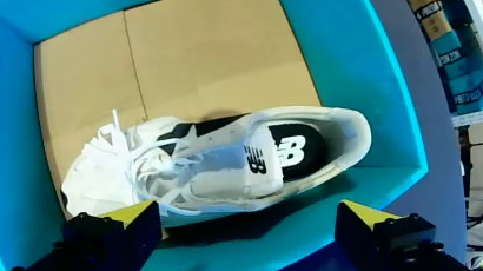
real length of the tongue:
3 inches
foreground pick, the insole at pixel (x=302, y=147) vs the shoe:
The shoe
